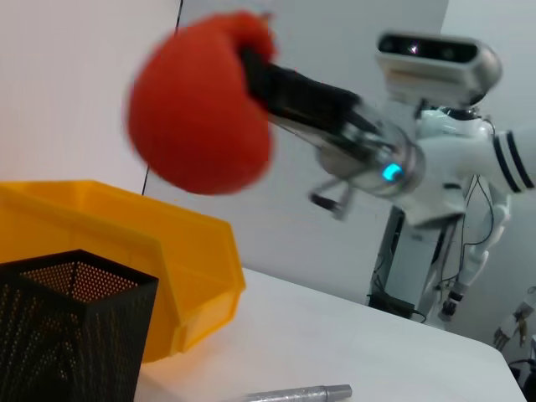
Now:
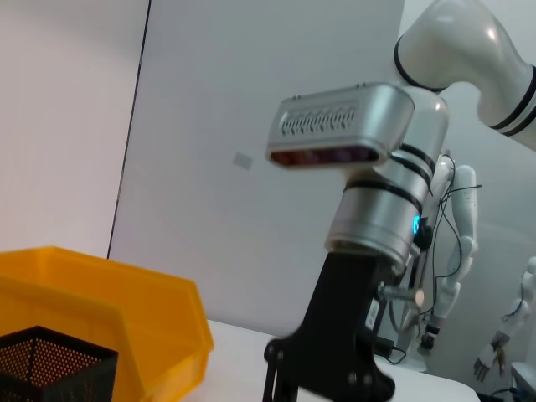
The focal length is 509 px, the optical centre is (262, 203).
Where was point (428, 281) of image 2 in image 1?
[455, 248]
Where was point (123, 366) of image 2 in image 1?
[160, 296]
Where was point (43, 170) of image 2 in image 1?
[82, 105]
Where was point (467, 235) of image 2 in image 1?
[501, 204]
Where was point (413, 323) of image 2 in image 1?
[436, 289]
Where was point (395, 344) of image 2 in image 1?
[416, 308]
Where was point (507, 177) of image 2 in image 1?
out of view
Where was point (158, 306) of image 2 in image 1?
[193, 245]
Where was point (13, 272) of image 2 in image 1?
[53, 202]
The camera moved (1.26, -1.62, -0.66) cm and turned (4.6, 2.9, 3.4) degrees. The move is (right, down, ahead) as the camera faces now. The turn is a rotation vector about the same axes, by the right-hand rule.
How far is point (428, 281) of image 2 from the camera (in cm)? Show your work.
In image 1: (455, 248)
Lens distortion: small
With the camera's turn undone = (455, 248) rotated by (-4.6, -2.9, -3.4) degrees = (431, 278)
Parallax in x = 431 - 428 = 3 px, too small to triangulate
Estimated depth ≈ 246.0 cm
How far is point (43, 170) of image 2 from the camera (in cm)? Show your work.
In image 1: (82, 105)
Lens distortion: small
With the camera's turn undone = (82, 105) rotated by (-4.6, -2.9, -3.4) degrees = (50, 157)
Parallax in y = 157 - 170 = -13 px
Pixels from centre = 157 - 203 = -46 px
Depth = (focal length * move down - pixels from centre * move ahead) / parallax = (509 * (-1.62) - (-46) * (-0.66)) / (-13) = (-824.58 - 30.36) / (-13) = -854.94 / (-13) = 65.8 cm
